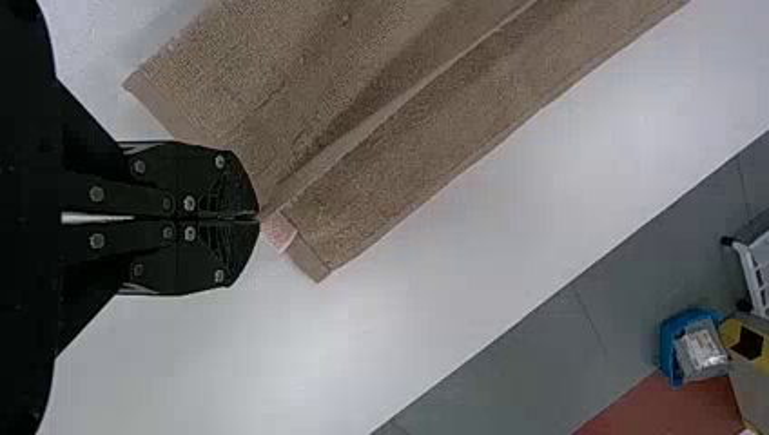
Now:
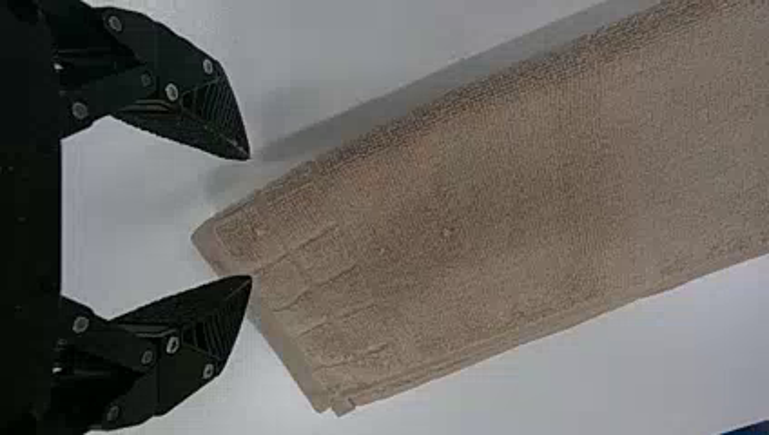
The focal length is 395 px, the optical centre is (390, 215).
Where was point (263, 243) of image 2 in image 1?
[210, 121]
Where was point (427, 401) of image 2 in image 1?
[395, 256]
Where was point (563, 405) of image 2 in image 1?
[511, 232]
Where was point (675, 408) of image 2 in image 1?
[600, 214]
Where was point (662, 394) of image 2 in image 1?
[587, 203]
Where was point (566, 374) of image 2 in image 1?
[506, 201]
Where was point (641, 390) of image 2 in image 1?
[569, 203]
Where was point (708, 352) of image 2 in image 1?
[610, 155]
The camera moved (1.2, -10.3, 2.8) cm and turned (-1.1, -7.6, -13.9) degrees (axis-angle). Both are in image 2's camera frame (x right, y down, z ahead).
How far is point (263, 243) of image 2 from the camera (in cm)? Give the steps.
Same point in image 1: (210, 121)
Lens distortion: small
With the camera's turn undone = (210, 121) rotated by (1.1, 7.6, 13.9) degrees = (296, 85)
Shift in y = 85 − 243 = -158 px
Pixels from centre = 85 − 215 = -130 px
Depth = (focal length × move down − pixels from centre × move ahead) ÷ shift = (395 × (-10.3) − (-130) × 2.8) ÷ (-158) = (-4068.5 − (-364)) ÷ (-158) = -3704.5 ÷ (-158) = 23.4 cm
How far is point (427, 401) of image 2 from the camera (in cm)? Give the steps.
Same point in image 1: (395, 256)
Lens distortion: small
With the camera's turn undone = (395, 256) rotated by (1.1, 7.6, 13.9) degrees = (438, 255)
Shift in y = 255 − 401 = -146 px
Pixels from centre = 255 − 215 = 40 px
Depth = (focal length × move down − pixels from centre × move ahead) ÷ shift = (395 × (-10.3) − 40 × 2.8) ÷ (-146) = (-4068.5 − 112) ÷ (-146) = -4180.5 ÷ (-146) = 28.6 cm
